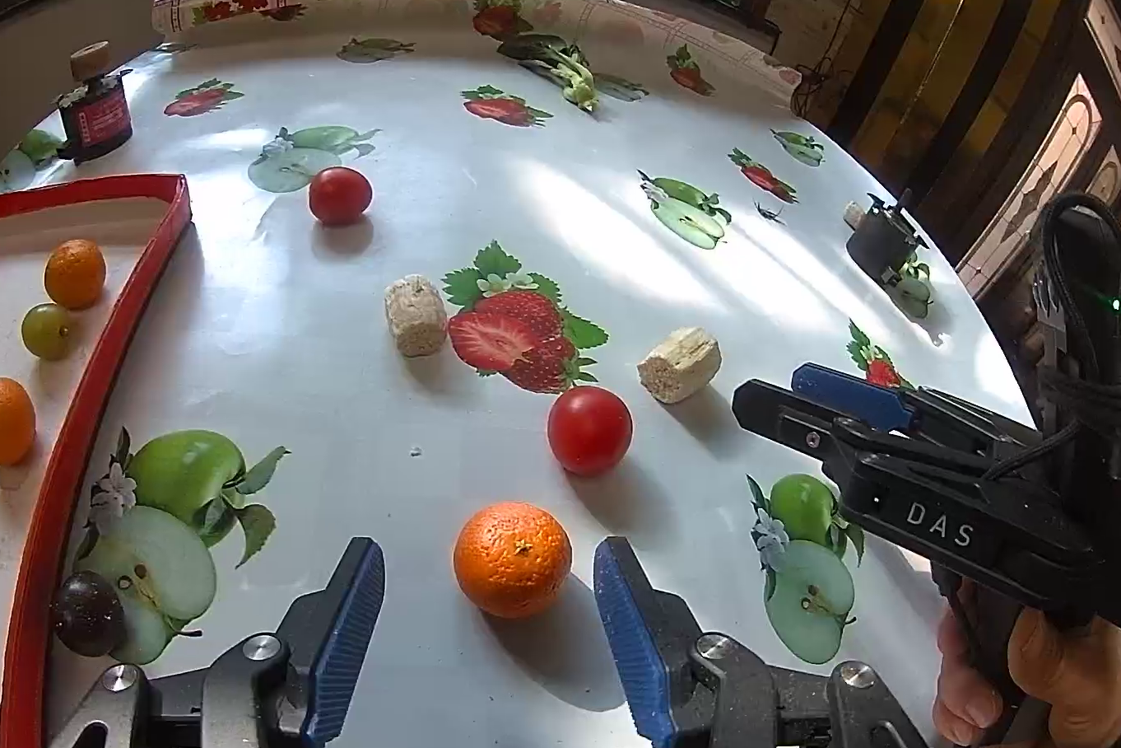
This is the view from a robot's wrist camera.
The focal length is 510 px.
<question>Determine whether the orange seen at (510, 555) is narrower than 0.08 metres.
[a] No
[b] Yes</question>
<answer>b</answer>
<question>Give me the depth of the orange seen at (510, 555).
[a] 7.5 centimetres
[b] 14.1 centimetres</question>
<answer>b</answer>
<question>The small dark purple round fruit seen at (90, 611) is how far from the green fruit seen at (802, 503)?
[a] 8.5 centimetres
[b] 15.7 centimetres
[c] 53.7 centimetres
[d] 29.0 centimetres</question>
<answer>d</answer>
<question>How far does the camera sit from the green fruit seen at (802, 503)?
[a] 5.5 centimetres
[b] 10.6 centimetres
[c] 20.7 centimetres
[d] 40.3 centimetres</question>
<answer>c</answer>
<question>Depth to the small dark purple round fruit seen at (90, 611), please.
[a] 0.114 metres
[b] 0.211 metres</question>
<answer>a</answer>
